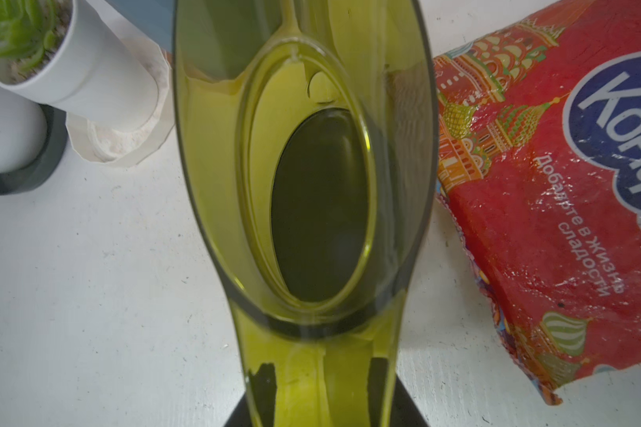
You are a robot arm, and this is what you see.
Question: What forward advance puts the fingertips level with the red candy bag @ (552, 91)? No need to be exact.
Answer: 10cm

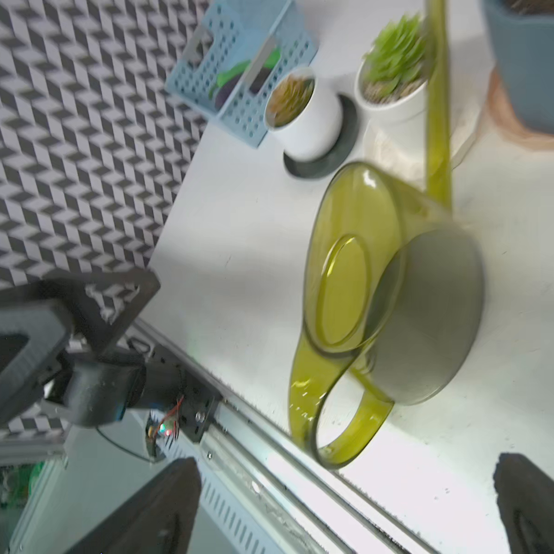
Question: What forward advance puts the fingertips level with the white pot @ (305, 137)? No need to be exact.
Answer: 37cm

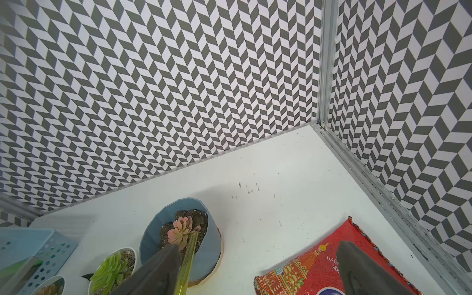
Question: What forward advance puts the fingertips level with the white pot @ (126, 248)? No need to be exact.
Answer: 16cm

